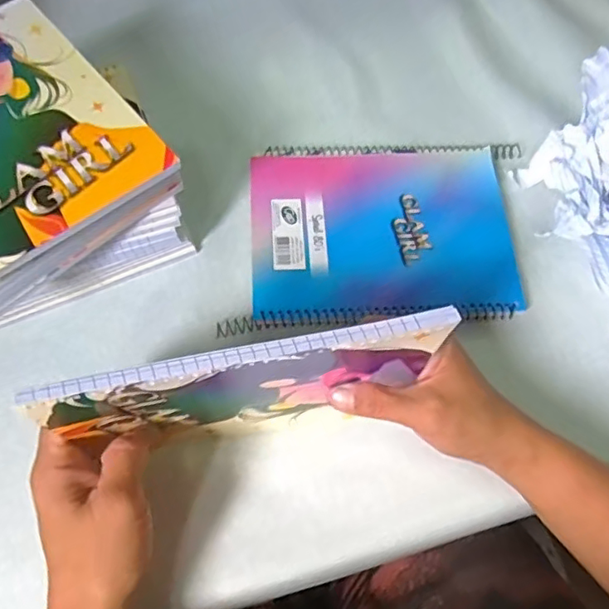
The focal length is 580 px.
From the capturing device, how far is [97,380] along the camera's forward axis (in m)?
0.245

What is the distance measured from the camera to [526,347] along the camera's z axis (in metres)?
0.416

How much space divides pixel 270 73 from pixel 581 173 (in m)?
0.281

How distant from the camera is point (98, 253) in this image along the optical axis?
0.397 m

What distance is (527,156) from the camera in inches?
19.11

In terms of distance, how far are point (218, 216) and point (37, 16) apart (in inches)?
7.40

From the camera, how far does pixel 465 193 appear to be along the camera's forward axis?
0.458 metres

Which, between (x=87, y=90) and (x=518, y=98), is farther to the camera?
(x=518, y=98)

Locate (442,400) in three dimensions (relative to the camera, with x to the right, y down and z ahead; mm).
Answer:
(75, 52, 312)

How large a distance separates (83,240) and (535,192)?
352mm

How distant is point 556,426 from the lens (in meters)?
0.395

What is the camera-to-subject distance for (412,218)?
448 millimetres

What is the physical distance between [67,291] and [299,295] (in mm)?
165

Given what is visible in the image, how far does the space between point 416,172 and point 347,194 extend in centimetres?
6.2

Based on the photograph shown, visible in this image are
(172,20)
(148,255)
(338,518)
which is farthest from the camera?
(172,20)

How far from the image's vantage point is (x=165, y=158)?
1.185 ft

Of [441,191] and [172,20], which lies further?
[172,20]

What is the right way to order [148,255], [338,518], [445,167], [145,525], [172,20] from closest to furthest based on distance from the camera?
[145,525], [338,518], [148,255], [445,167], [172,20]

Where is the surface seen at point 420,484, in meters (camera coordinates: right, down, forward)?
(0.073, 0.114, 0.363)

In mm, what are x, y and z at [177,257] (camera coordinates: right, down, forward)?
(-97, -36, 441)

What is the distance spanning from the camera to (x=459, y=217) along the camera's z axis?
1.467 ft

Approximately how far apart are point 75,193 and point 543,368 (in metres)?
0.335

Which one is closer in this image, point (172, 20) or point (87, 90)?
point (87, 90)
